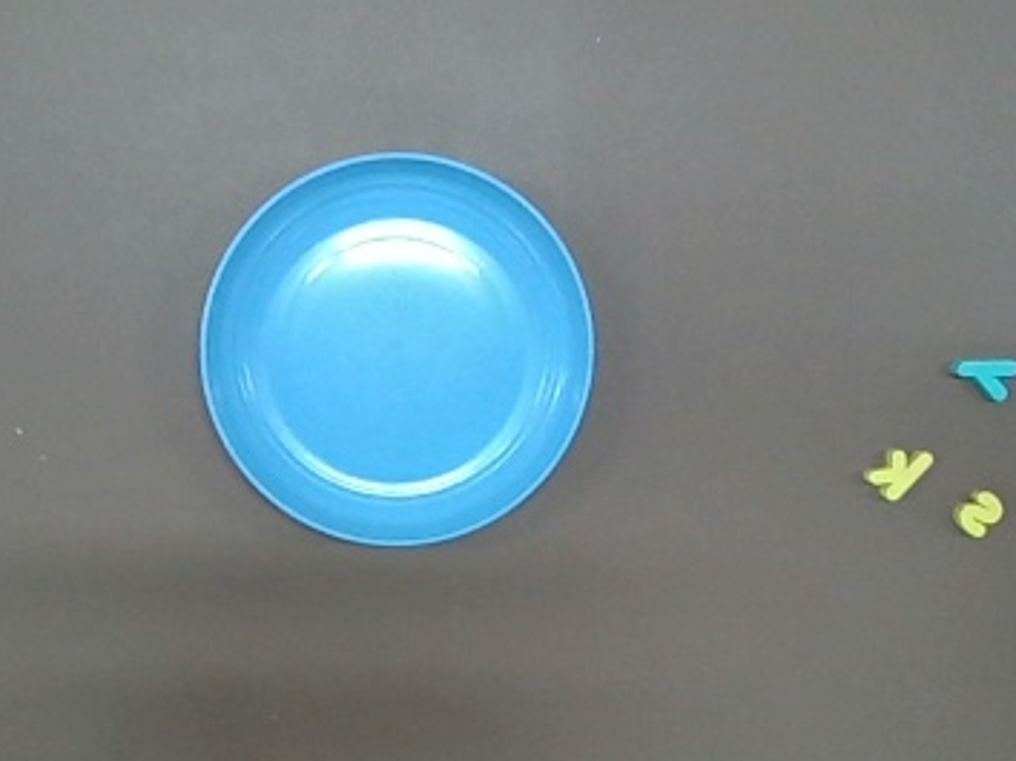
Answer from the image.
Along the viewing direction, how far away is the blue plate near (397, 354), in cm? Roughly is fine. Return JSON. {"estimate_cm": 58}
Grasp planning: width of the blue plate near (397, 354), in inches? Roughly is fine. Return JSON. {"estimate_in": 8}
